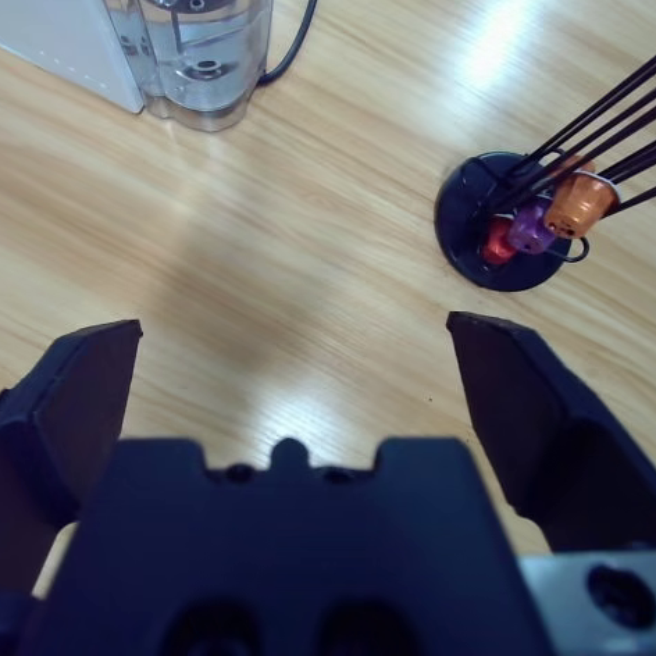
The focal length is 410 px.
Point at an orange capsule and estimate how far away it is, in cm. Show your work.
Location: (587, 196)
Opposite edges: (560, 184), (596, 223)
Apparent span = sqrt((596 - 560)**2 + (223 - 184)**2) = 53 px
Physical span ~ 2.9 cm
Distance from the camera = focal length * physical span / apparent span = 410 * 2.9 / 53 = 22.4 cm
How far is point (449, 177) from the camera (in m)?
0.322
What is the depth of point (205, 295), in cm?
30.2
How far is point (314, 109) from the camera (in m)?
0.321
